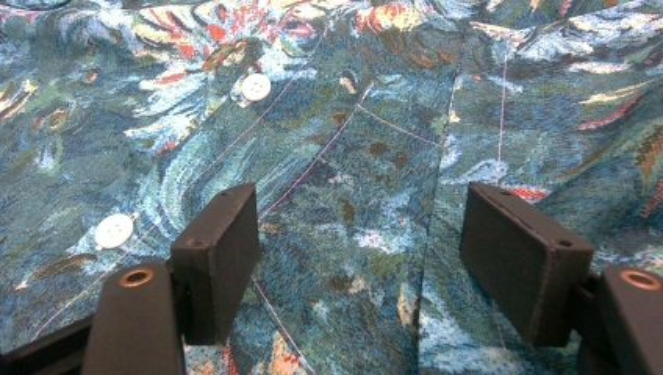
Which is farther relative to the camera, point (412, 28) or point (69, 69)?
point (69, 69)

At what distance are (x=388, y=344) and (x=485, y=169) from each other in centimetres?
6.4

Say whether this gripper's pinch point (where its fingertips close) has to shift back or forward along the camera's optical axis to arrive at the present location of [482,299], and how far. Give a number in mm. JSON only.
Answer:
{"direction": "back", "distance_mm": 19}

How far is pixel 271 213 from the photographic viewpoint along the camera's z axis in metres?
0.117

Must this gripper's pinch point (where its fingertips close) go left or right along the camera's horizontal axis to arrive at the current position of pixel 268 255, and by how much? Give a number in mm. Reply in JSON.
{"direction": "left", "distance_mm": 29}

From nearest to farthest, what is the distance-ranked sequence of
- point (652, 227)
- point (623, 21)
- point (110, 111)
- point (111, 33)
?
point (652, 227) → point (623, 21) → point (110, 111) → point (111, 33)

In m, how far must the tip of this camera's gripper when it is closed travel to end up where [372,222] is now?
0.008

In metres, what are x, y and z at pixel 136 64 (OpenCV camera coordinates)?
(-0.103, -0.065, 0.178)

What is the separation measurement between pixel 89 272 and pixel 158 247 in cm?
2.5

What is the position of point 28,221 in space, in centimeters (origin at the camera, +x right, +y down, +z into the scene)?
(-11.9, 1.3, 13.4)

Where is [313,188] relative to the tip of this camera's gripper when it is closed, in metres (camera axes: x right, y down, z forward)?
(-0.015, -0.006, 0.010)

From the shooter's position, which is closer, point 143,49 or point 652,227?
point 652,227

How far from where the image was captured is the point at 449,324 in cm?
9.0

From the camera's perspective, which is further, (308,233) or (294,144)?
(294,144)

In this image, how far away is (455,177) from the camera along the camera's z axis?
0.379ft

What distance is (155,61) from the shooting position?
17.5 cm

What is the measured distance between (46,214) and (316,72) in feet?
0.411

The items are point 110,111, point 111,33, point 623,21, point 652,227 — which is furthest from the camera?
point 111,33

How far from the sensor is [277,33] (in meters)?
0.163

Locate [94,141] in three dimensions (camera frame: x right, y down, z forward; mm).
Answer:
(-107, -21, 153)

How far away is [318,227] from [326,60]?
0.271 feet

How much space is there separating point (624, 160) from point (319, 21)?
0.134 meters

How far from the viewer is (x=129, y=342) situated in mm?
47

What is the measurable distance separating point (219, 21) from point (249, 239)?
134 millimetres

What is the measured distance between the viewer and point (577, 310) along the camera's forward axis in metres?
0.061

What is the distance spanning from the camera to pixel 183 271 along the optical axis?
6.4 cm

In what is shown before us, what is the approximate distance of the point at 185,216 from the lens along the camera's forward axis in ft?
0.410
